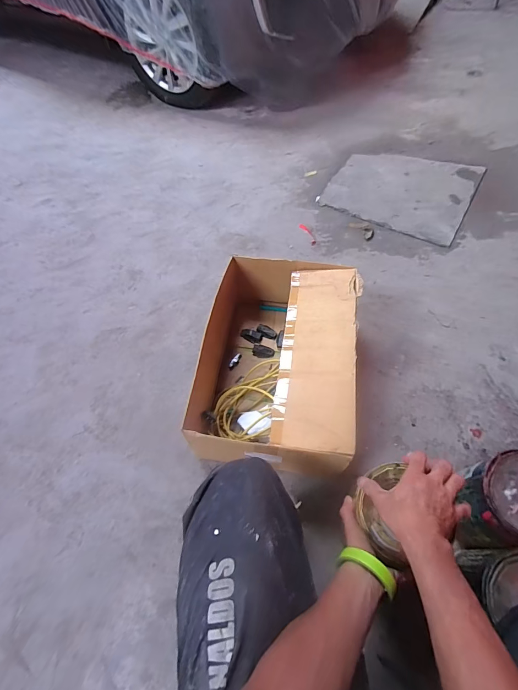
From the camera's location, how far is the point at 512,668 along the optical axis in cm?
29.7

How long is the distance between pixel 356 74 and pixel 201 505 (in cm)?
211.1

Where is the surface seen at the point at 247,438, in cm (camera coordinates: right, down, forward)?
(-2.3, 20.5, 72.6)

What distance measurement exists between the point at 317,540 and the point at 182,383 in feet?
1.672

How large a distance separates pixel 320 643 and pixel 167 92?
1.919m

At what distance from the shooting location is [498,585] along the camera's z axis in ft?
1.643

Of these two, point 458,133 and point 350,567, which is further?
point 458,133

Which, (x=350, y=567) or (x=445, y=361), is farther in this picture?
(x=445, y=361)

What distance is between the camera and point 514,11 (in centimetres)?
183.4

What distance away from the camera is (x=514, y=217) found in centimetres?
121.1

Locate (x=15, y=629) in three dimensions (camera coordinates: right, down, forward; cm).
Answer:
(-45.0, 52.8, 61.5)

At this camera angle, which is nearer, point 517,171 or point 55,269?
point 55,269

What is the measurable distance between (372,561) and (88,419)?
2.405 feet

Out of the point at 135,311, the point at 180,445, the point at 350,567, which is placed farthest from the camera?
the point at 135,311

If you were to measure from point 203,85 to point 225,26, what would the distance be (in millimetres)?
235

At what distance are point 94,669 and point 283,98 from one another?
1968 mm

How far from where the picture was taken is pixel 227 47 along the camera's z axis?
1.304 m

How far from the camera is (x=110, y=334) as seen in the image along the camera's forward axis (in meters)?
1.006

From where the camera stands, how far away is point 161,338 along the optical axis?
101.1 centimetres

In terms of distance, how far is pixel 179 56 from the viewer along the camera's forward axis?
53.98 inches

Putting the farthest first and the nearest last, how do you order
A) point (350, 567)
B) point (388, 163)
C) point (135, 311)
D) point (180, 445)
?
point (388, 163) > point (135, 311) > point (180, 445) > point (350, 567)

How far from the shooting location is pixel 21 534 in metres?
0.715

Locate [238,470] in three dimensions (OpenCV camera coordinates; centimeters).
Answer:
(-3.0, 18.9, 49.9)
